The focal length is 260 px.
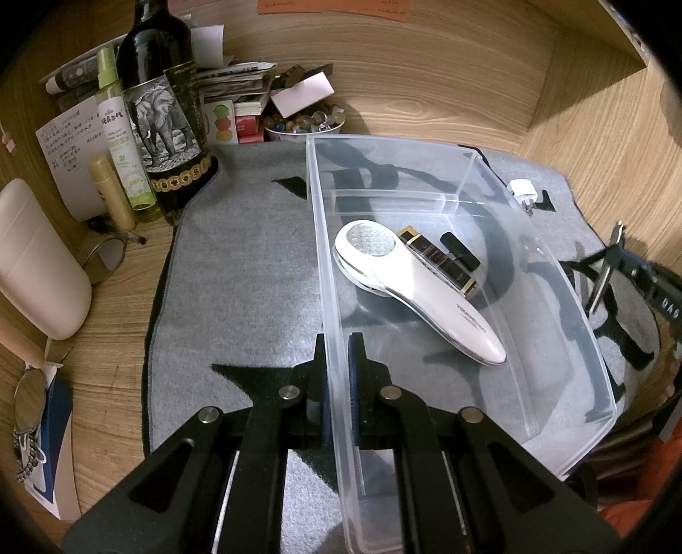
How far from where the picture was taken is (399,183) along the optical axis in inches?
9.25

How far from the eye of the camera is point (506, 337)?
182mm

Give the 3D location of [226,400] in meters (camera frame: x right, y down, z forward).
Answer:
(-0.073, 0.079, 0.141)

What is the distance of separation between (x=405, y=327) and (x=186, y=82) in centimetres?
26.3

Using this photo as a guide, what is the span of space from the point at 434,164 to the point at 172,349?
0.270m

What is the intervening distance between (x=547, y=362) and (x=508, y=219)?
123 mm

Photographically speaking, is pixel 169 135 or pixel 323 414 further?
pixel 169 135

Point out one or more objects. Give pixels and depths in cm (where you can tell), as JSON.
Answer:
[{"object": "green spray bottle", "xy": [124, 140]}, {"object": "small black adapter", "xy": [460, 249], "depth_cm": 22.3}, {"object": "elephant label", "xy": [165, 115], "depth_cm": 14.5}, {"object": "cream cylinder", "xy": [33, 264]}, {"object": "black-and-gold lighter", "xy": [438, 259], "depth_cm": 20.7}, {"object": "clear plastic bin", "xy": [549, 273]}]

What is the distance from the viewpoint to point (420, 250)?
210 mm

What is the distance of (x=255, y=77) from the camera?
0.201 meters

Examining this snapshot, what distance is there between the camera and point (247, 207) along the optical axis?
0.241 meters

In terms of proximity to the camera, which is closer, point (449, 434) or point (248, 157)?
point (449, 434)

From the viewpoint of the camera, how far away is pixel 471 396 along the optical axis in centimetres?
15.3

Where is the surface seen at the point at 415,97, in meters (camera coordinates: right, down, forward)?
(0.122, -0.295, 0.346)

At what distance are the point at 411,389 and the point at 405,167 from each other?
7.34 inches

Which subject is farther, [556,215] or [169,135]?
[556,215]

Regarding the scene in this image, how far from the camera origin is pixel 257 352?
0.163 metres

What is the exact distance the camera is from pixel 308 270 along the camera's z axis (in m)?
0.205
